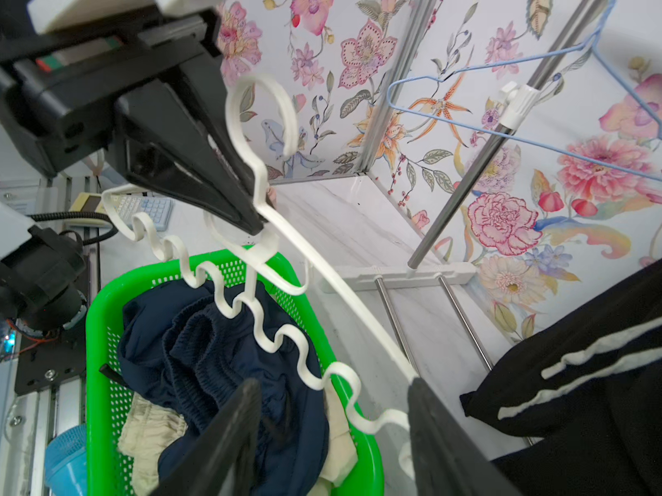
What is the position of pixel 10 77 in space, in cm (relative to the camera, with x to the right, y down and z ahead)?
(-10.8, -5.3, 9.2)

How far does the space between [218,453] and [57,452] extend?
37.7cm

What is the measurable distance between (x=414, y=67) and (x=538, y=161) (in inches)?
15.52

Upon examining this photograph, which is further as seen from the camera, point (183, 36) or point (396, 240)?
point (396, 240)

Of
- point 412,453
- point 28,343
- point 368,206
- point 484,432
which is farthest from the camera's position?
point 368,206

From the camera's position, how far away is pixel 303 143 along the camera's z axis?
2.611 ft

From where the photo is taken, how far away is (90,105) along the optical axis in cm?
10.1

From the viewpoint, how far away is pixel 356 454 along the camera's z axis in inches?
13.15

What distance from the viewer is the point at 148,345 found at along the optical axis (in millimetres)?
331

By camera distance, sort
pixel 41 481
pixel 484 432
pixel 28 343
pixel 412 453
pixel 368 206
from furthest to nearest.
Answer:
pixel 368 206, pixel 484 432, pixel 28 343, pixel 41 481, pixel 412 453

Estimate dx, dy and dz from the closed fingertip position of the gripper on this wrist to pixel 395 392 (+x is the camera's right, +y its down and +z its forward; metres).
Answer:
(0.107, 0.180, 0.378)

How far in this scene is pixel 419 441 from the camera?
86 millimetres

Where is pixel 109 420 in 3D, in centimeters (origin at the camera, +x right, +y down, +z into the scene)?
(-22.3, 16.2, 28.7)

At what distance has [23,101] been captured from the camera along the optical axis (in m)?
0.098

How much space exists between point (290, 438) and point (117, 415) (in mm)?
181

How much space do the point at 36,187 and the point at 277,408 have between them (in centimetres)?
63.5

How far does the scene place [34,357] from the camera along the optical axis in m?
0.369

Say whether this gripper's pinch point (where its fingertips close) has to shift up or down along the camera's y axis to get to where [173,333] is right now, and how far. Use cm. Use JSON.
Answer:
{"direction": "down", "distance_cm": 4.2}

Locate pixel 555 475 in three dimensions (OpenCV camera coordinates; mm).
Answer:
(221, 209, 280)

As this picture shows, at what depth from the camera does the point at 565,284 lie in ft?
1.799

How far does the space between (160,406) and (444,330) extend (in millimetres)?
503

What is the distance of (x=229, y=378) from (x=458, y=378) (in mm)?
415

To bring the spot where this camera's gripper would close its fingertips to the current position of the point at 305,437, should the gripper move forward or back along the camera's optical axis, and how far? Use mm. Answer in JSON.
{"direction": "forward", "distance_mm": 206}

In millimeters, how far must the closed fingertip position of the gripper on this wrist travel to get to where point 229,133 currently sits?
119

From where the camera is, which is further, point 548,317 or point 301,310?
point 548,317

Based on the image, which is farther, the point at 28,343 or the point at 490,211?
the point at 490,211

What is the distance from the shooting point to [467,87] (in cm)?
62.7
